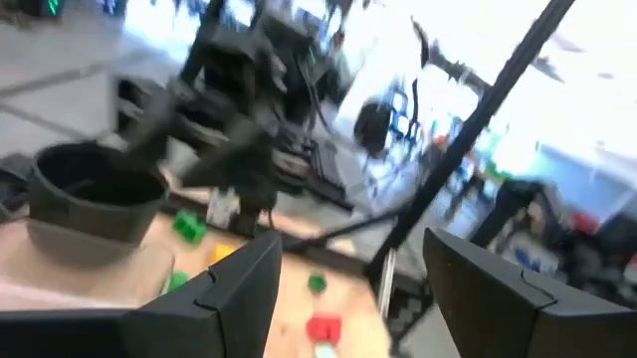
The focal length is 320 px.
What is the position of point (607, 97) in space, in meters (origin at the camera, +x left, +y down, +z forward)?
(-3.818, -1.125, 4.253)

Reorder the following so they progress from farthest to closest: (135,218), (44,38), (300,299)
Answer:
(44,38)
(300,299)
(135,218)

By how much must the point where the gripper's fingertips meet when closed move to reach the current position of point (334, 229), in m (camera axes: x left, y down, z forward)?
(-0.023, 0.095, 0.673)

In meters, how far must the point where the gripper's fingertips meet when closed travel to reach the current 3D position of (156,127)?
0.194

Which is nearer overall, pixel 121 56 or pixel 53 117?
pixel 53 117

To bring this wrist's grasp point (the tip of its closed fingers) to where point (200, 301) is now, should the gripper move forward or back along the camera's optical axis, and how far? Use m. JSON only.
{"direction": "back", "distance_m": 0.049}

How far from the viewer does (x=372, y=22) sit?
188.36 inches

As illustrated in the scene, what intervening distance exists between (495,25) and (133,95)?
16.202ft

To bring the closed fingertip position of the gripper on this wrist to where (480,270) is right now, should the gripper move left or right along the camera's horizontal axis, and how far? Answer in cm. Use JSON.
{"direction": "right", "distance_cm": 2.6}

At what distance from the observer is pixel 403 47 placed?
4.786m

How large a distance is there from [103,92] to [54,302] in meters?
3.166

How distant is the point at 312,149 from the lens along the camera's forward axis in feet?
0.957

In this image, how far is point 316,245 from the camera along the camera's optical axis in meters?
0.780

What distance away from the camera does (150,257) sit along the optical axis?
0.557 m

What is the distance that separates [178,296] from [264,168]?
0.209 meters

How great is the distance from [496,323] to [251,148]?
8.41 inches

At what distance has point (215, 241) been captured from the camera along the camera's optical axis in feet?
2.236

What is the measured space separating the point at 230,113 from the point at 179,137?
4.6cm

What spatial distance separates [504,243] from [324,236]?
3939 millimetres

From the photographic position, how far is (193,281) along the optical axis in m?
0.069

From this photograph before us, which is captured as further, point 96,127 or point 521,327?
point 96,127

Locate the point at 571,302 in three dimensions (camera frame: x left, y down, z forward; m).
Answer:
(-0.046, 0.022, 0.058)

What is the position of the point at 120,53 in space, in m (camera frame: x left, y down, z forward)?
(2.530, -1.633, 4.035)

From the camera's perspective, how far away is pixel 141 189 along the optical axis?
21.98 inches

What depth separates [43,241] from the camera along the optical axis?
1.389 feet

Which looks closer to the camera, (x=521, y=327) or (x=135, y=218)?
(x=521, y=327)

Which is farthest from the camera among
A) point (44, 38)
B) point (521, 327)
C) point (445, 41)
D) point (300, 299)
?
point (445, 41)
